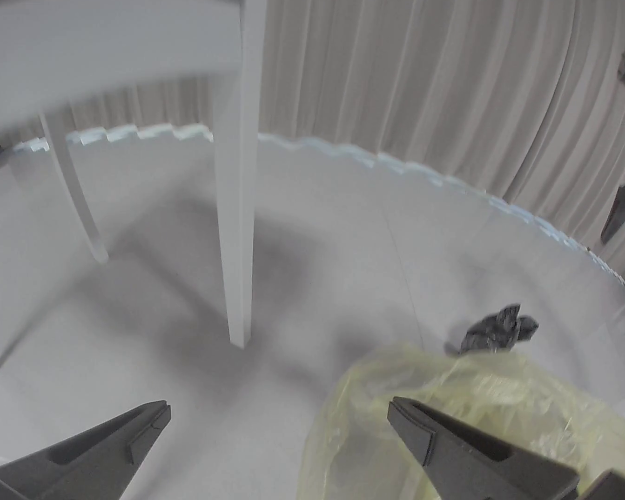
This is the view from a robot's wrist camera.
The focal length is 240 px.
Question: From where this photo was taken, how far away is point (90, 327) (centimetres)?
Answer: 29 cm.

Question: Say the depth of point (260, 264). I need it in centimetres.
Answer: 49 cm.

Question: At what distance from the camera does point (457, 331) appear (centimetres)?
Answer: 48 cm.

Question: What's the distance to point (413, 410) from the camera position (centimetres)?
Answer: 8 cm.

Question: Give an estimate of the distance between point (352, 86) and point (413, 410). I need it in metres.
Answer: 1.20 m.

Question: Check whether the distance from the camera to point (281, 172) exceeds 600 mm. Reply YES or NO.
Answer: YES.

